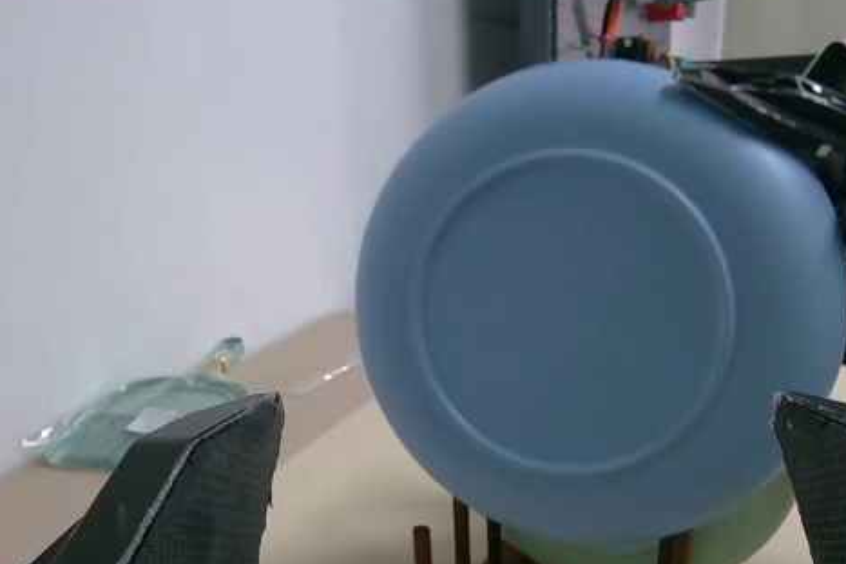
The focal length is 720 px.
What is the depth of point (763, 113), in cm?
22.7
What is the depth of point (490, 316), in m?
0.245
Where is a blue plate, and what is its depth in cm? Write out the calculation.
Pixel: (600, 271)
Endpoints: (464, 502), (722, 118)
Span in the image = √((722 − 464)² + (502 − 118)²) = 463 px
Physical span ≈ 16.1 cm
Distance from the camera = focal length × physical span / span in the image = 720 × 16.1 / 463 = 25.0 cm
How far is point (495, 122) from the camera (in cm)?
23.6
